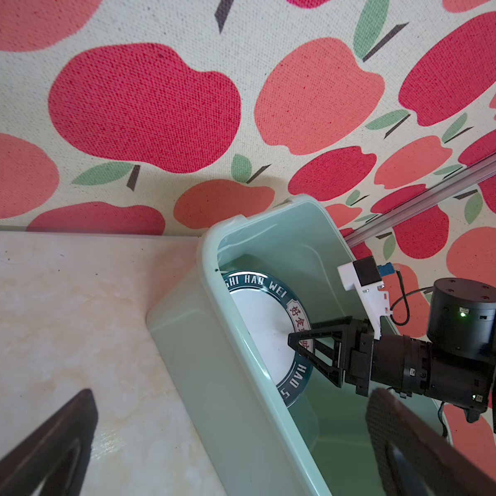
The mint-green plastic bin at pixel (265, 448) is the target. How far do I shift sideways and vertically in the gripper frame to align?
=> right 3.2 cm; down 18.7 cm
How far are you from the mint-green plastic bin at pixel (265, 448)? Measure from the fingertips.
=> 20.9 cm
